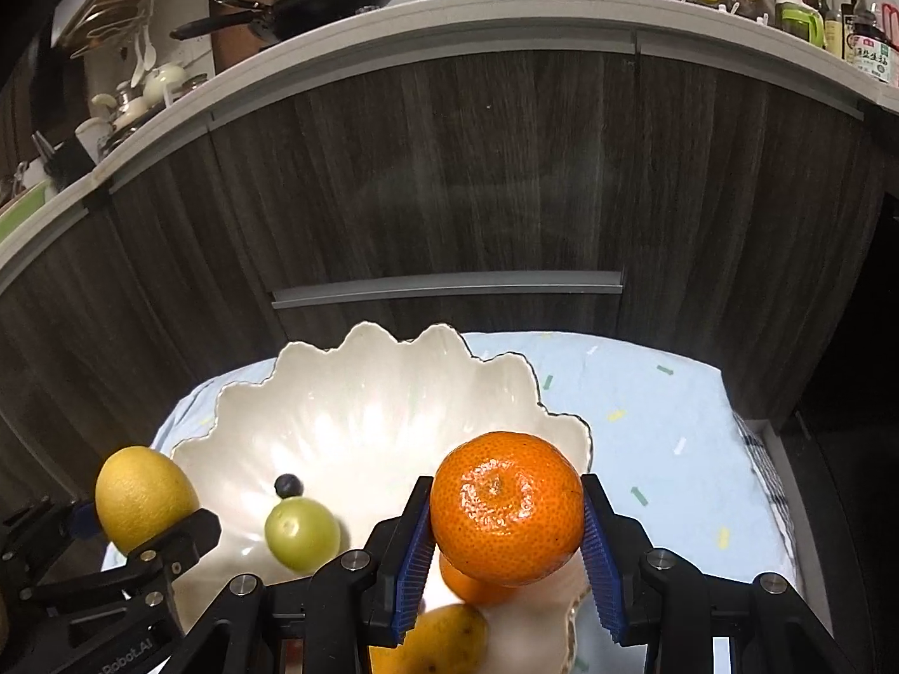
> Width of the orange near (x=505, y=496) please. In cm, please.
It measures about 4.0 cm.
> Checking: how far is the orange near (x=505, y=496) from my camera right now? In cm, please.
The depth is 9.4 cm.
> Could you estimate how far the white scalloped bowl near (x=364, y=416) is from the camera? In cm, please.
The camera is 27.5 cm from the white scalloped bowl near (x=364, y=416).
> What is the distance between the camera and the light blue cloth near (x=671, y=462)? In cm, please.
Looks like 25.2 cm.
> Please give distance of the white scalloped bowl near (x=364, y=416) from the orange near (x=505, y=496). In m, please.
Just about 0.209 m.
